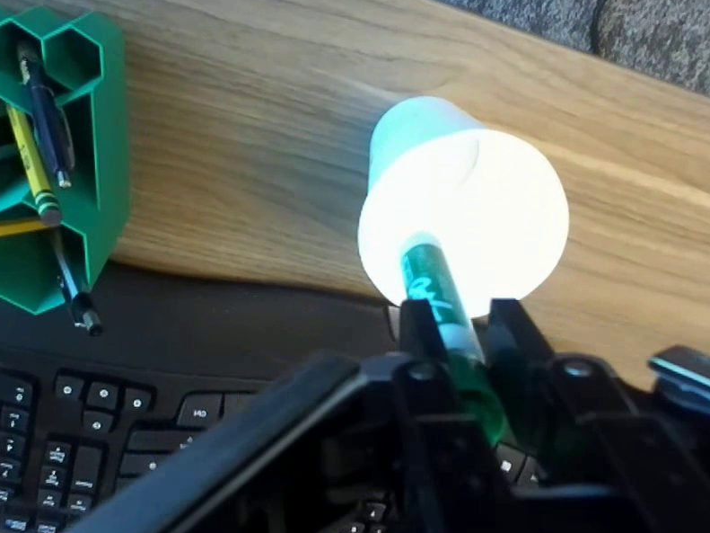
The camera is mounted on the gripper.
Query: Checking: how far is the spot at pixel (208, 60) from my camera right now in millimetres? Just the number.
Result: 340
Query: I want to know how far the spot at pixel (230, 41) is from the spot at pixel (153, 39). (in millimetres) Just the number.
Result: 38
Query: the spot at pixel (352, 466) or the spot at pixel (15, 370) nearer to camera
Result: spot at pixel (352, 466)
